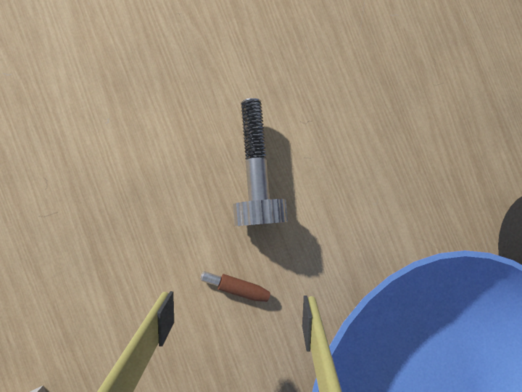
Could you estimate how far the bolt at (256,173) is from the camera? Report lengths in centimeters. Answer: 17.7 centimeters.
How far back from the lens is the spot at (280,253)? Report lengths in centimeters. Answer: 19.5 centimeters.
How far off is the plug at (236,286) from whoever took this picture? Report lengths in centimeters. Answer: 17.9 centimeters.
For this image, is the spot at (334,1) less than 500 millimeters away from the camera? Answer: Yep.
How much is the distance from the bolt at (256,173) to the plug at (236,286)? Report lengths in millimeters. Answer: 62 millimeters.
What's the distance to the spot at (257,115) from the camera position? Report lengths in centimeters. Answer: 18.1 centimeters.
